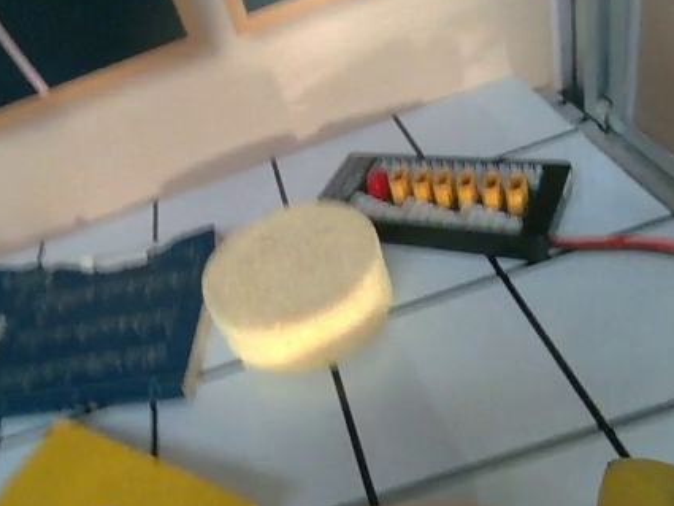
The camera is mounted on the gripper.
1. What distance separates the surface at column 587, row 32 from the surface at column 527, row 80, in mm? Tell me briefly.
57 millimetres or so.
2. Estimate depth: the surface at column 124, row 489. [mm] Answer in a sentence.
It's about 276 millimetres away.
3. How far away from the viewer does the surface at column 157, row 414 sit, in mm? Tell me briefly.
326 millimetres.
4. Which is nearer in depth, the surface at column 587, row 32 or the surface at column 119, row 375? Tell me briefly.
The surface at column 119, row 375, I think.
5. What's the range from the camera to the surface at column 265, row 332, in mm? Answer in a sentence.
The camera is 308 millimetres from the surface at column 265, row 332.
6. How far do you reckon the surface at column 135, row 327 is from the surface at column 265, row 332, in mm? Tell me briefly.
Around 105 millimetres.
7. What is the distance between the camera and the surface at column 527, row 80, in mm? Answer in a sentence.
It's about 496 millimetres away.
